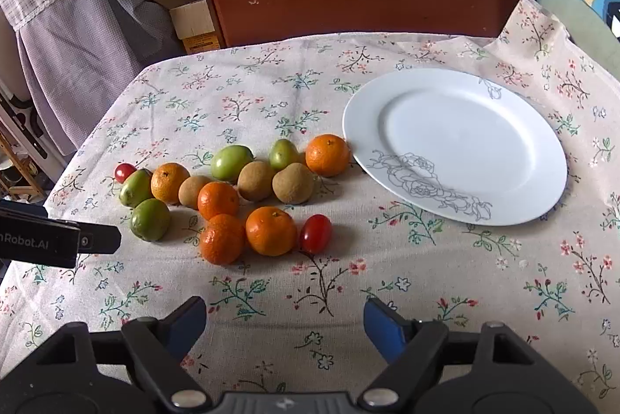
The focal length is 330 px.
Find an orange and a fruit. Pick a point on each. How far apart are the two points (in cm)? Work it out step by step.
Orange: at (270, 229), depth ≈ 19.6 cm
Fruit: at (221, 242), depth ≈ 19.6 cm
Difference in the image plane ≈ 3.1 cm
Depth difference = 19.6 - 19.6 = 0.0 cm
Total distance = √(difference in the image plane² + depth difference²) = √(3.1² + 0.0²) = 3.1 cm
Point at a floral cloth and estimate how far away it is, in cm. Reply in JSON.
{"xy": [557, 276], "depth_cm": 16.0}
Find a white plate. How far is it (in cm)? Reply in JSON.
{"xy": [447, 140], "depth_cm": 24.5}
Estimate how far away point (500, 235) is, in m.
0.19
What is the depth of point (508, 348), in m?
0.07
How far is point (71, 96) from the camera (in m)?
0.55
